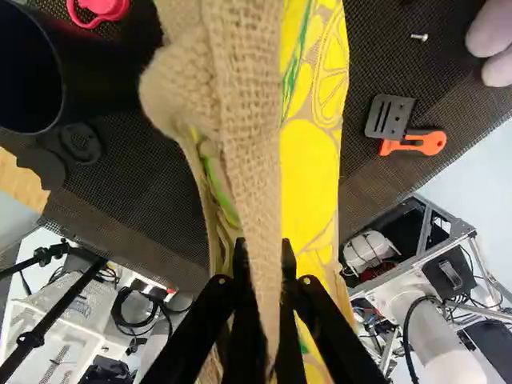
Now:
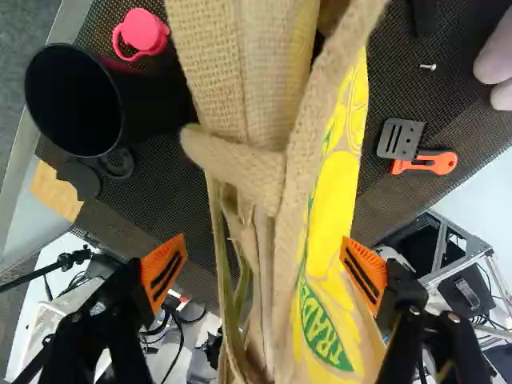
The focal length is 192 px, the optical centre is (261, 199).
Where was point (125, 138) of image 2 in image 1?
[73, 109]
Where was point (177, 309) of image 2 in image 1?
[164, 300]
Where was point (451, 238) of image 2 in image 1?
[436, 221]
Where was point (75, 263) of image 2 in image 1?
[53, 258]
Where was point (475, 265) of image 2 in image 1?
[458, 246]
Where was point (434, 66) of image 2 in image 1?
[425, 37]
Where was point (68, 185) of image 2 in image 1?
[30, 172]
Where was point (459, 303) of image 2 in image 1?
[442, 284]
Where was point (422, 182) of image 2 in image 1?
[410, 164]
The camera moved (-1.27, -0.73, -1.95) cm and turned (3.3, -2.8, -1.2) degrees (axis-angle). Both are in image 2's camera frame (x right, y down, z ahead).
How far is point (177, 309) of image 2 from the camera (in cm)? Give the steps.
Same point in image 1: (164, 300)
Lens distortion: small
Corrected for the turn = (164, 300) rotated by (-3.3, 2.8, 1.2) degrees = (170, 310)
Disparity in x = 170 - 177 = -7 px, too small to triangulate
Estimated depth ≈ 67.9 cm
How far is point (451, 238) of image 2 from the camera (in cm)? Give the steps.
Same point in image 1: (436, 221)
Lens distortion: too large to triangulate
Estimated depth ≈ 59.2 cm
